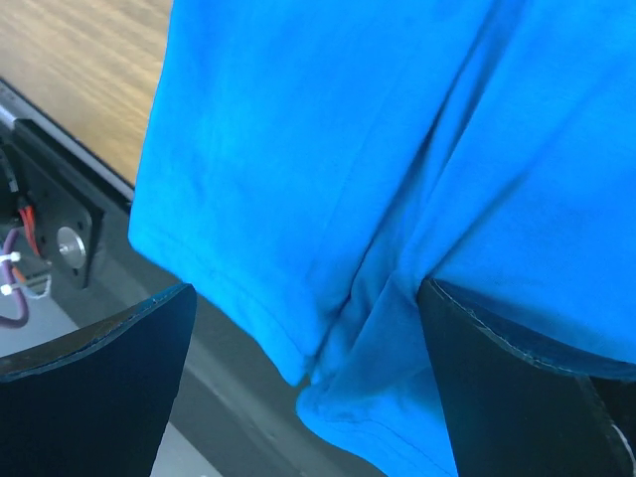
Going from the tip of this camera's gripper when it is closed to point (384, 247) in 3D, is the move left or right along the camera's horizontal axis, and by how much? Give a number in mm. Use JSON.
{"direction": "right", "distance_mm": 29}

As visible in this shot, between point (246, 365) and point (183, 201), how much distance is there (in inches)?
3.78

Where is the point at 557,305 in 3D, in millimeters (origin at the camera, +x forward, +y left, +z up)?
(121, -74, -20)

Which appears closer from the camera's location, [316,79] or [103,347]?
[103,347]

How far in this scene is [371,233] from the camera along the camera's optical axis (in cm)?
14.9

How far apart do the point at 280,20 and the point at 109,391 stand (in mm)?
133

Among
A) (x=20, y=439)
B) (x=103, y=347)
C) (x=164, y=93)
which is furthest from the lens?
(x=164, y=93)

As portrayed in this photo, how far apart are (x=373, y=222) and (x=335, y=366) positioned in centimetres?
6.7

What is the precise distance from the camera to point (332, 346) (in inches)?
6.76

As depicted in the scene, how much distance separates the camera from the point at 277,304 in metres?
0.176

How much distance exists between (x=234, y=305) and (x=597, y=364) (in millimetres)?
154

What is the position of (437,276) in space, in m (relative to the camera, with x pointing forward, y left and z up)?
(0.136, -0.041, -0.012)

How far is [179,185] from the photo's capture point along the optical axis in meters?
0.192

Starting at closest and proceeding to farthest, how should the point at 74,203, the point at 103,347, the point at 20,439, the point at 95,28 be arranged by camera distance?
1. the point at 20,439
2. the point at 103,347
3. the point at 95,28
4. the point at 74,203

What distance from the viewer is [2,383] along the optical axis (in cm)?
6.1

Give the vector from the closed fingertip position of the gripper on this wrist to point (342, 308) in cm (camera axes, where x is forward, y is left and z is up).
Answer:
(1.8, -1.5, -0.9)

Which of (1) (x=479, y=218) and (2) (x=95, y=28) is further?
(2) (x=95, y=28)

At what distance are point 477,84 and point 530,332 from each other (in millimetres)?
73

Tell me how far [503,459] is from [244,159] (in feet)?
0.461

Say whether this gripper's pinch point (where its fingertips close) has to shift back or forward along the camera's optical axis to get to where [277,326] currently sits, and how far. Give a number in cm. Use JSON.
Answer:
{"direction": "forward", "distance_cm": 3.0}

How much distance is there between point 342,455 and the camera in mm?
199

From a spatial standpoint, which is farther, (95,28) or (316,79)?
(95,28)

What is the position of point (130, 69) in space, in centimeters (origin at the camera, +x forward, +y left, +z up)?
(20.0, 9.8, 8.9)

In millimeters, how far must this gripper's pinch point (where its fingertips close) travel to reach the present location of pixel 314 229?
28

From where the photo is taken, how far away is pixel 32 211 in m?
0.287

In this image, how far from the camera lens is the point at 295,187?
163 millimetres

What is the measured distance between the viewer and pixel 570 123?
10.8 cm
